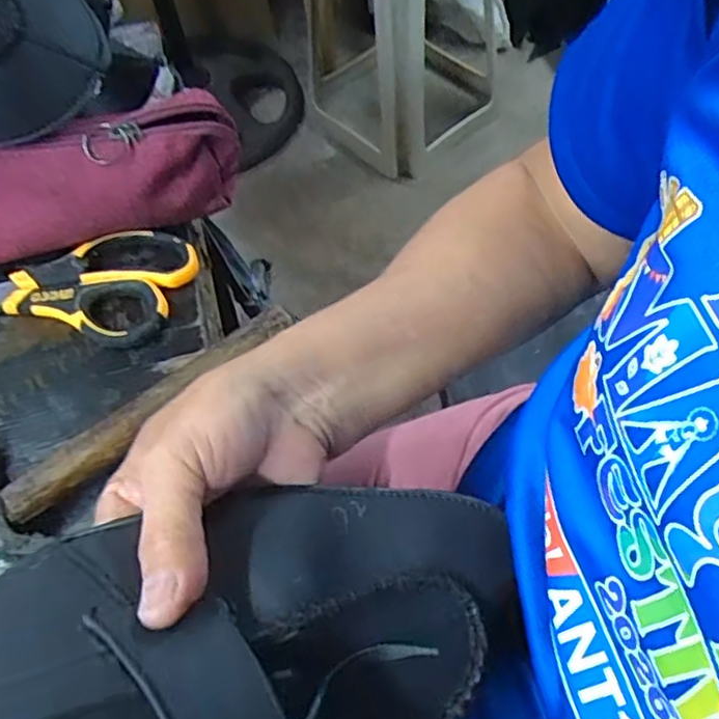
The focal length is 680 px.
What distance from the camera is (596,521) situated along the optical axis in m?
0.241

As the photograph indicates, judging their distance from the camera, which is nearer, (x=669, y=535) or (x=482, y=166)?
(x=669, y=535)

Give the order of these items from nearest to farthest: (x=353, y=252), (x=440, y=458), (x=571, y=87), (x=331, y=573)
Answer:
(x=331, y=573)
(x=571, y=87)
(x=440, y=458)
(x=353, y=252)

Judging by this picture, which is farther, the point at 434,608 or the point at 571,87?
the point at 571,87

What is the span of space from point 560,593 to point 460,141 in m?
1.336

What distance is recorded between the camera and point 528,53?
5.213 feet

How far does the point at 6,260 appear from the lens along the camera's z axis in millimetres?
433

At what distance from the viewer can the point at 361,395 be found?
1.000 ft

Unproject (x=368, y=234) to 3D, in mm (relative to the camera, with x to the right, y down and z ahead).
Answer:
(27, -275, 1513)

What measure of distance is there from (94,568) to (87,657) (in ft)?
0.125

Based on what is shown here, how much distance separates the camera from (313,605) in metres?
0.238

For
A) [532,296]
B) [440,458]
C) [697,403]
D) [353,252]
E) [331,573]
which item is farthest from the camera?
[353,252]

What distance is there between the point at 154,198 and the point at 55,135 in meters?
0.061

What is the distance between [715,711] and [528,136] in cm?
154.2

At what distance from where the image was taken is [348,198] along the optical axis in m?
1.516

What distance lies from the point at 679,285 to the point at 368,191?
4.465 ft

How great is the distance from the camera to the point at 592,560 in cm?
24.0

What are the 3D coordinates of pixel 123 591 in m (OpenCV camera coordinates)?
(-0.076, 0.077, 0.229)

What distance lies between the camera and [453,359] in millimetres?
333

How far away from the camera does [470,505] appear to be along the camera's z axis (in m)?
0.290

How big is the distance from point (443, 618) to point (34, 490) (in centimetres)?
20.7

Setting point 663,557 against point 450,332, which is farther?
point 450,332

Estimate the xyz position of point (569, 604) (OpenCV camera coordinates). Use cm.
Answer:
(7.9, 9.2, 24.6)
